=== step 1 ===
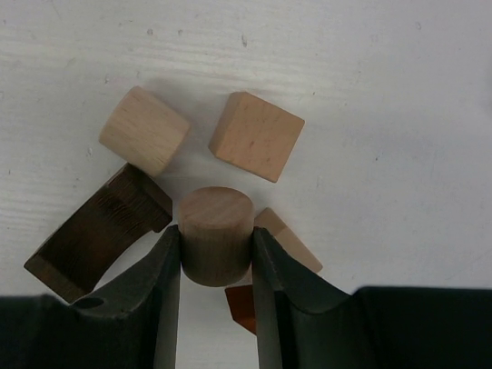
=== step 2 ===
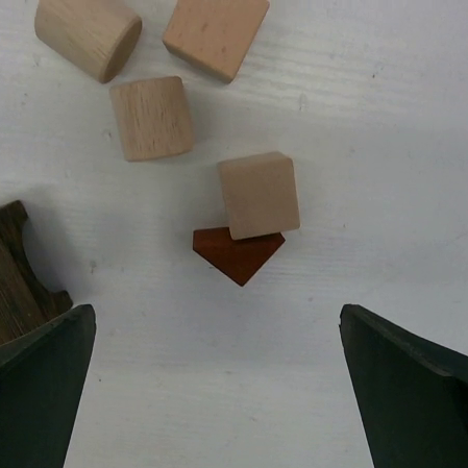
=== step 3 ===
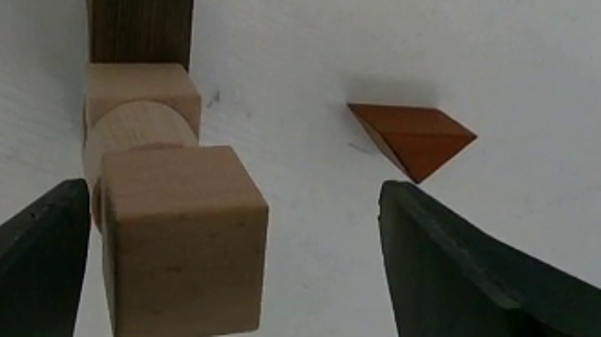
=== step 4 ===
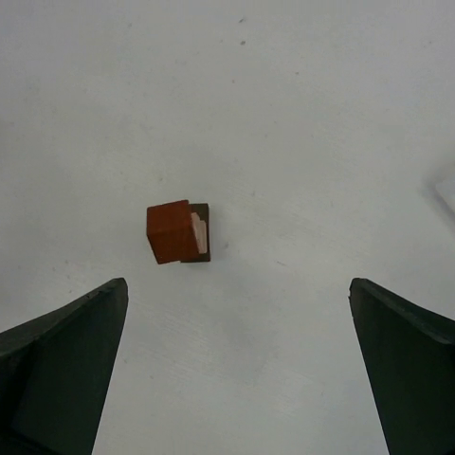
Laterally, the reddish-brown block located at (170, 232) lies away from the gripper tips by 5.1 centimetres left.
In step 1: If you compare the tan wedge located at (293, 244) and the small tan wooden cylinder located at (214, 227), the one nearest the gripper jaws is the small tan wooden cylinder.
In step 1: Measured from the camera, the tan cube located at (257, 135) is 14.6 centimetres away.
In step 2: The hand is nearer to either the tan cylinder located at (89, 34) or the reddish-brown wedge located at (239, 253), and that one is the reddish-brown wedge.
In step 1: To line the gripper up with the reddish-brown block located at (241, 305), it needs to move 1.0 centimetres right.
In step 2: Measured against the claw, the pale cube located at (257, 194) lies right.
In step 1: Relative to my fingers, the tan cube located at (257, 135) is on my right.
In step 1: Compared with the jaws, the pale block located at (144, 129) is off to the left.
